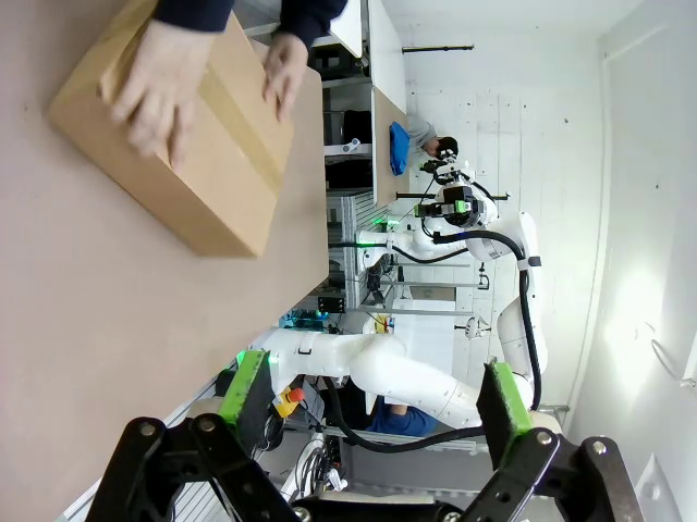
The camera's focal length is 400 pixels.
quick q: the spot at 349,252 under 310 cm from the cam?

yes

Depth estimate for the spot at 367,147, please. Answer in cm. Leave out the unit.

182.1

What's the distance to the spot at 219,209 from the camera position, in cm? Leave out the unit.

46.5

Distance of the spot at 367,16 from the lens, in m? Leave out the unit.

1.695

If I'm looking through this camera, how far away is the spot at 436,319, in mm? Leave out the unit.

2094

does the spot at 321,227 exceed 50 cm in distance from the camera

yes

